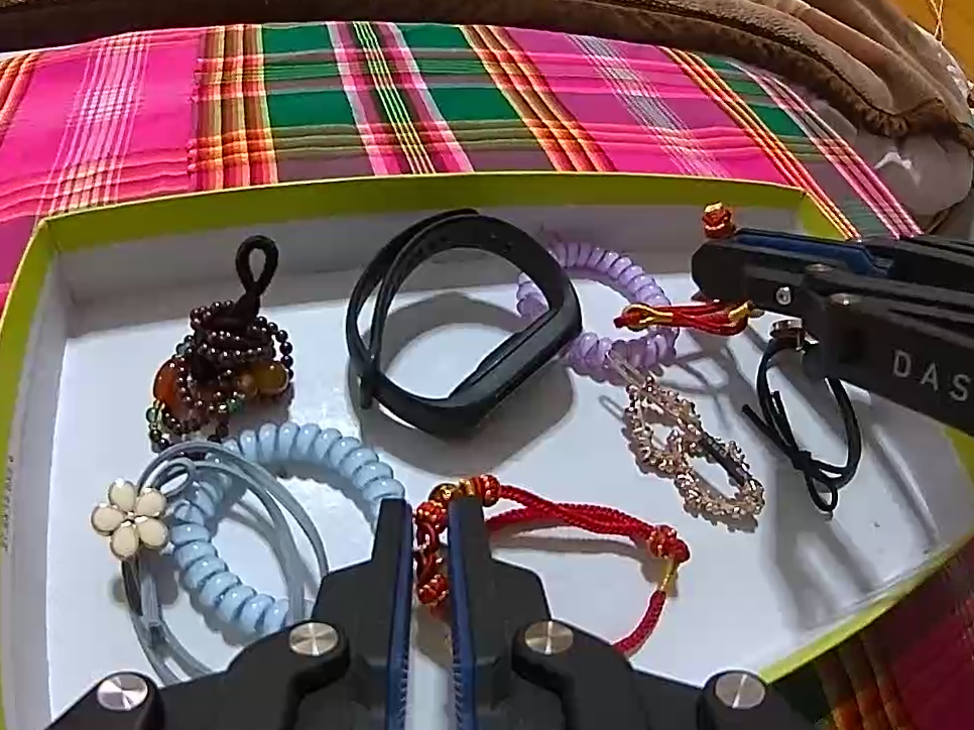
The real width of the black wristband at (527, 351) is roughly 67 millimetres.
